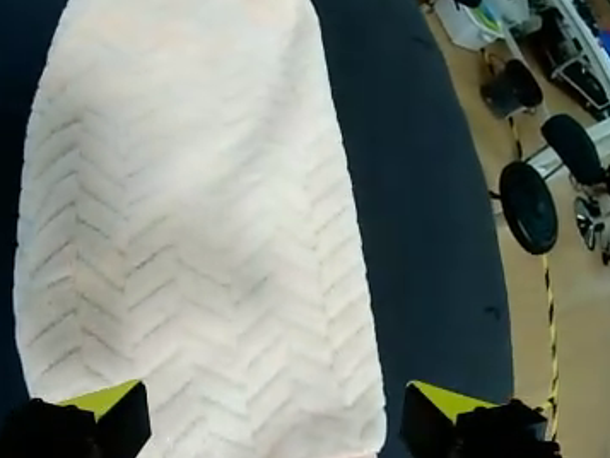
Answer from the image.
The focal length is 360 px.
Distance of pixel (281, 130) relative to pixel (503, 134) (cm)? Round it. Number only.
166
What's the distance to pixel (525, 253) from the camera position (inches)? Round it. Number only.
53
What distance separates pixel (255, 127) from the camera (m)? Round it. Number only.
0.22
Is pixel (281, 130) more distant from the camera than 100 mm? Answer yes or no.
Yes.
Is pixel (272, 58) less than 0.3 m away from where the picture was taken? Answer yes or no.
Yes.
